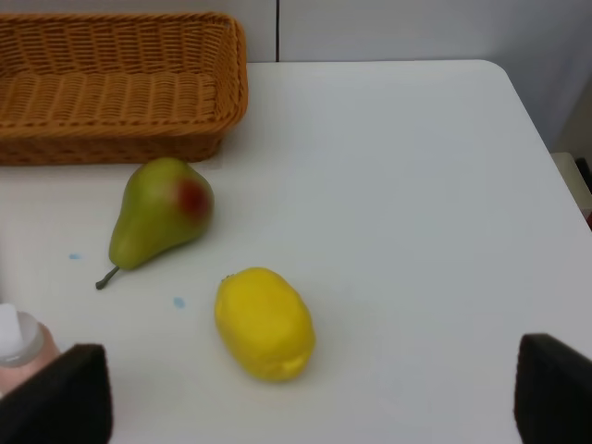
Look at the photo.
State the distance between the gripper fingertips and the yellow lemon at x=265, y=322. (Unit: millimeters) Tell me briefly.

About 246 millimeters from the yellow lemon at x=265, y=322.

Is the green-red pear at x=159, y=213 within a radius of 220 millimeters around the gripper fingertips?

No

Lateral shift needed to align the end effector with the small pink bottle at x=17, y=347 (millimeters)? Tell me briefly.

For the small pink bottle at x=17, y=347: 145 millimeters left.

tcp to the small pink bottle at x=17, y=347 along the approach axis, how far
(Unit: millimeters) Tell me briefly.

142 millimeters from the fingertips.

